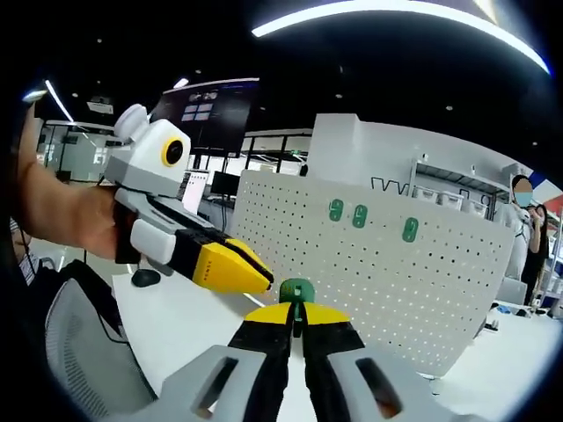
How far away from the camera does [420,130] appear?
7.095ft

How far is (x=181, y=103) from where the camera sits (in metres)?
0.64

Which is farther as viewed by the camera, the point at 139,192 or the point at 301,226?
the point at 301,226

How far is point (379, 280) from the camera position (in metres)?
0.32

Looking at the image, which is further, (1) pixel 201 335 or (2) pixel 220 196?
(2) pixel 220 196

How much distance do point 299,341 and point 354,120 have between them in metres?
3.07

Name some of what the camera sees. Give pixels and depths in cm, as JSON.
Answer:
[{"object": "white perforated mounting plate", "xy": [378, 265], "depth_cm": 32.1}, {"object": "small green plastic hook assembly", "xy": [296, 291], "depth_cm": 12.2}, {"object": "white table", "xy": [185, 321], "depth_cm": 33.0}]

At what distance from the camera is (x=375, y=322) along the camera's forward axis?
1.028 feet

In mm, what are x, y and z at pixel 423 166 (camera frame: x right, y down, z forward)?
(1615, -605, 1827)

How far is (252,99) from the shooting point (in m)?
0.60

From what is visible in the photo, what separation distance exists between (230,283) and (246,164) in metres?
4.95

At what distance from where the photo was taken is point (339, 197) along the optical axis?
0.37 meters

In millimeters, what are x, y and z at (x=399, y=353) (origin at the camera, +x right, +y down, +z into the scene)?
(234, 302, 270)

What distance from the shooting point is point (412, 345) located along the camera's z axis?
0.26 meters

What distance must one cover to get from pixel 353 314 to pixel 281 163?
13.400ft

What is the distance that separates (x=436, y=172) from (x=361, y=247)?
235.5 cm

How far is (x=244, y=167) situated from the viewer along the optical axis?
4787 millimetres

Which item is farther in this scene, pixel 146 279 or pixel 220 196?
pixel 220 196
